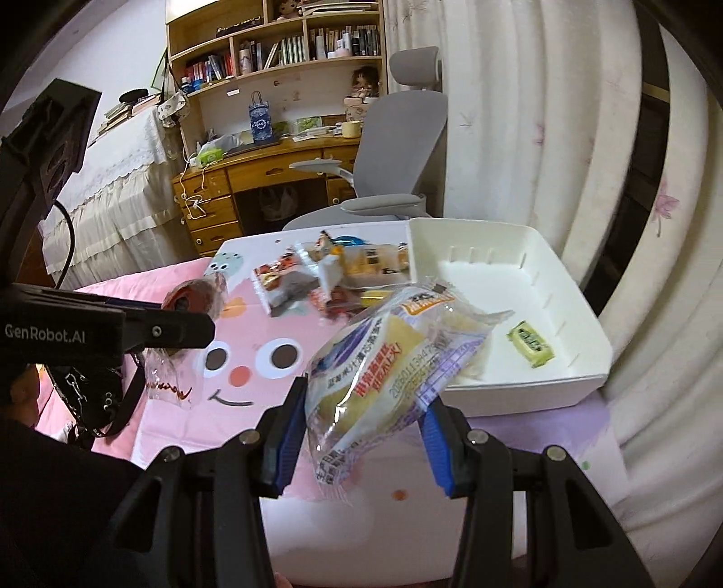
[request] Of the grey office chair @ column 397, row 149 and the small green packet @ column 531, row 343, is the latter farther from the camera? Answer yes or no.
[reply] no
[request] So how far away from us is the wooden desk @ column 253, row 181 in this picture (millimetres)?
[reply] 1196
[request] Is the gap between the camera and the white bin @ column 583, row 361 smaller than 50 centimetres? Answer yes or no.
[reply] yes
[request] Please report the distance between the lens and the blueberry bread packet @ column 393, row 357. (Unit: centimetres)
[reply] 9.5
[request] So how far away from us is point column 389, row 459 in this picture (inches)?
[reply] 10.4
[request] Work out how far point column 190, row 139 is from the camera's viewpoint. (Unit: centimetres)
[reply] 119.3
